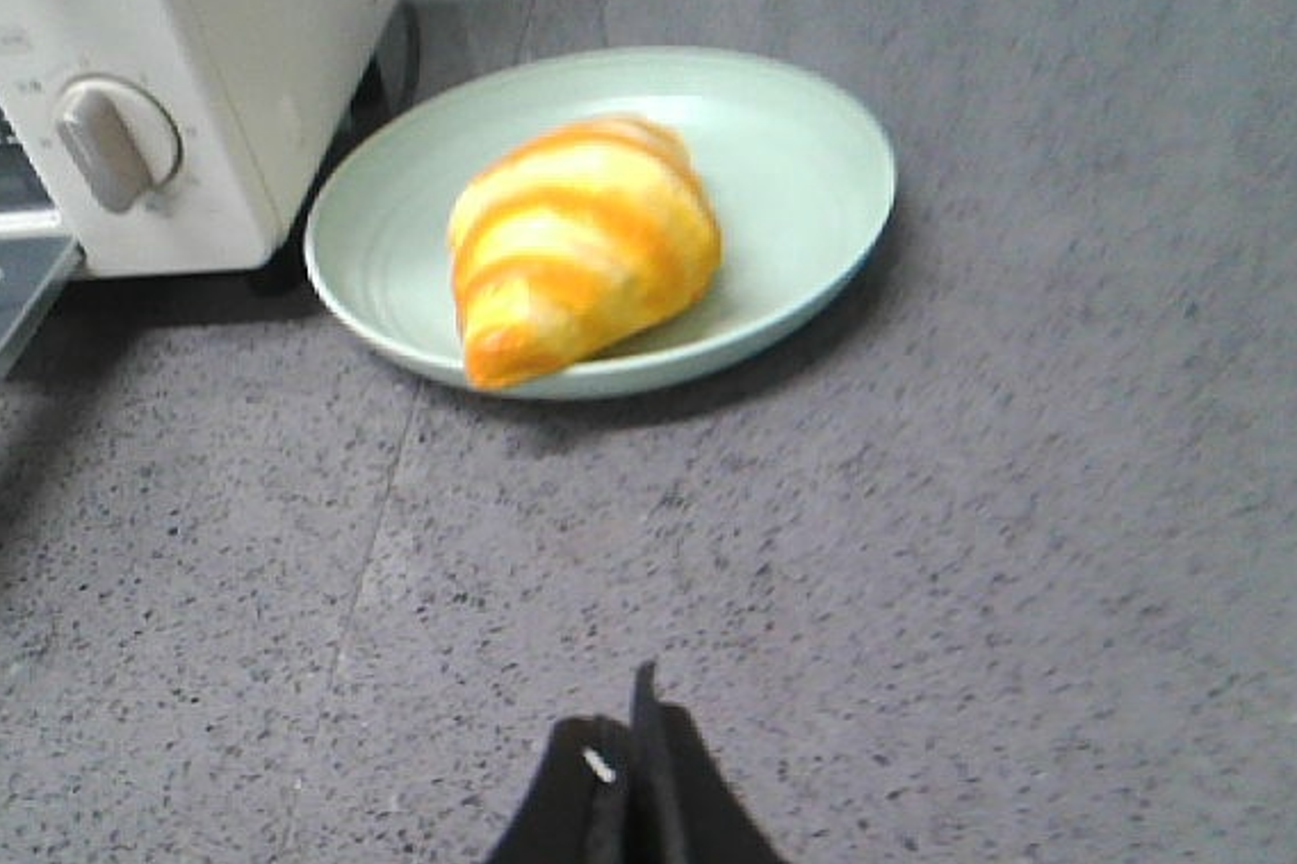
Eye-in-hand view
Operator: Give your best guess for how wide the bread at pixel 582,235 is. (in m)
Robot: Maybe 0.077m.
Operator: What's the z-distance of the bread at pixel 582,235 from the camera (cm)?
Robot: Roughly 30.7cm from the viewpoint.
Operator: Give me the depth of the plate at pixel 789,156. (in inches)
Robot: The camera is 15.9in from the plate at pixel 789,156.
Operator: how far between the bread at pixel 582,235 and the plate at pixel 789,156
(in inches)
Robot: Somewhere around 5.2in.
